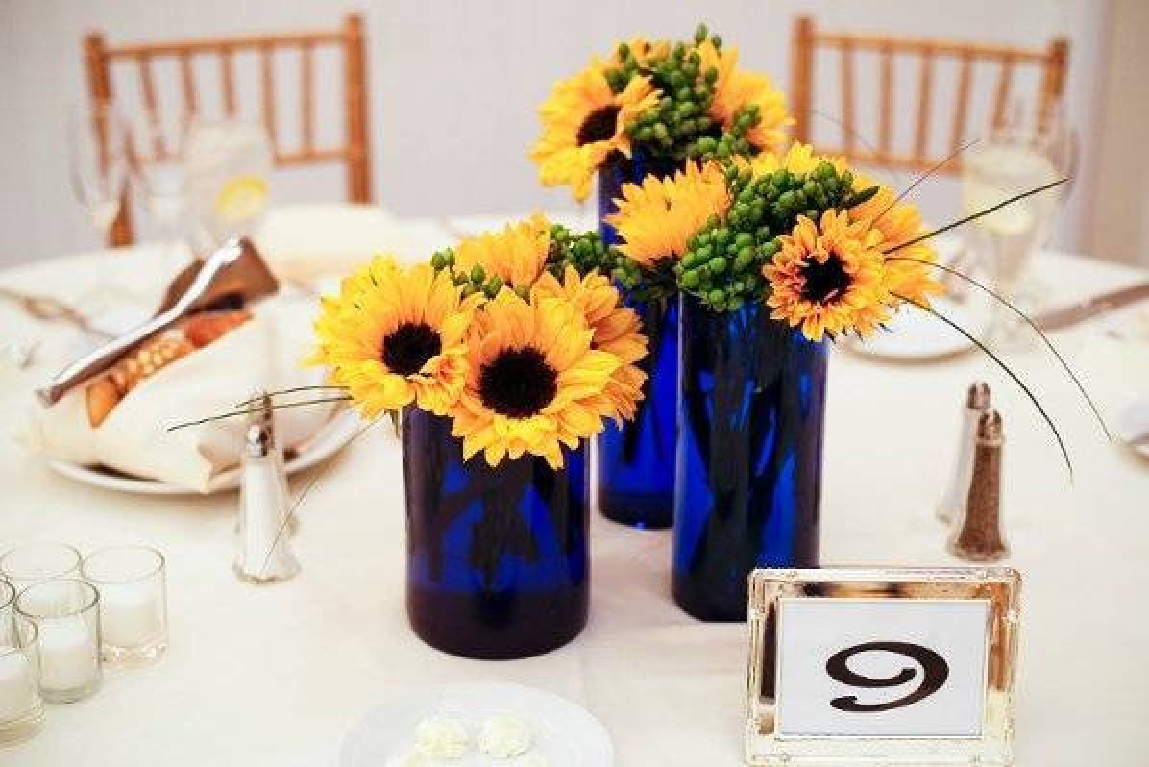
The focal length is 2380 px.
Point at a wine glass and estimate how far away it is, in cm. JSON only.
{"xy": [1021, 218], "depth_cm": 205.6}
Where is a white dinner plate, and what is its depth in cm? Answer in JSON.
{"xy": [225, 479], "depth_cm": 171.8}
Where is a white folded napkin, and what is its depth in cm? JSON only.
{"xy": [195, 398], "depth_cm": 173.9}
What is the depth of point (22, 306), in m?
2.130
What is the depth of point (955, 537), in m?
1.692
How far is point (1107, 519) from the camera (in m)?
1.743
